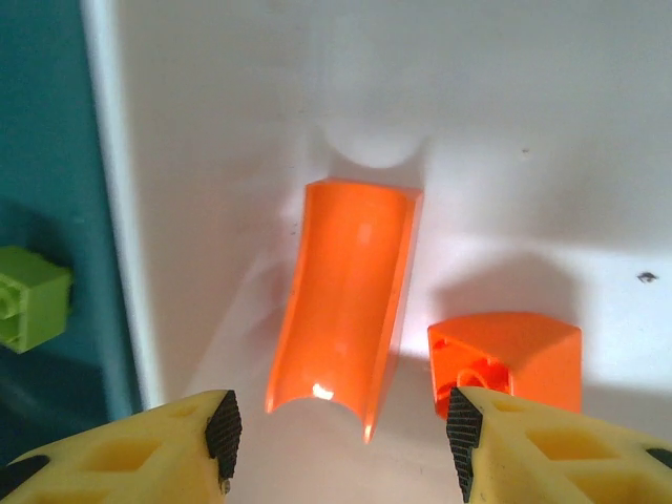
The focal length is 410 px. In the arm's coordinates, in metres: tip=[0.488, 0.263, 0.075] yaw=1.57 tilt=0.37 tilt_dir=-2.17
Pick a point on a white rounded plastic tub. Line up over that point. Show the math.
White rounded plastic tub: at (504, 126)
Going straight down, the gripper lands at: (369, 358)
Offset right in the picture ≈ 0.033 m
Offset up in the picture ≈ 0.063 m
Picture right, in the arm's axes = (cos(yaw), sin(yaw)) = (cos(1.57), sin(1.57)) = (0.001, 1.000)
Picture up, in the arm's axes = (-sin(yaw), cos(yaw)) = (-1.000, 0.001)
Move = offset right × picture right + offset up × picture up = 0.033 × (0.001, 1.000) + 0.063 × (-1.000, 0.001) = (-0.063, 0.033) m
Target = tip + move = (0.488, 0.263) + (-0.063, 0.033) = (0.425, 0.296) m
Length of the move = √((-0.063)² + 0.033²) = 0.071 m
Already lined up (within 0.02 m)? 0.071 ≥ 0.02, so no
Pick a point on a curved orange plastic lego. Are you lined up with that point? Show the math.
Curved orange plastic lego: at (345, 305)
Going straight down, the gripper lands at: (369, 358)
Offset right in the picture ≈ -0.008 m
Offset up in the picture ≈ 0.014 m
Picture right, in the arm's axes = (cos(yaw), sin(yaw)) = (cos(1.57), sin(1.57)) = (0.001, 1.000)
Picture up, in the arm's axes = (-sin(yaw), cos(yaw)) = (-1.000, 0.001)
Move = offset right × picture right + offset up × picture up = -0.008 × (0.001, 1.000) + 0.014 × (-1.000, 0.001) = (-0.014, -0.008) m
Target = tip + move = (0.488, 0.263) + (-0.014, -0.008) = (0.474, 0.255) m
Length of the move = √((-0.014)² + (-0.008)²) = 0.016 m
Lined up (within 0.02 m)? 0.016 < 0.02, so yes
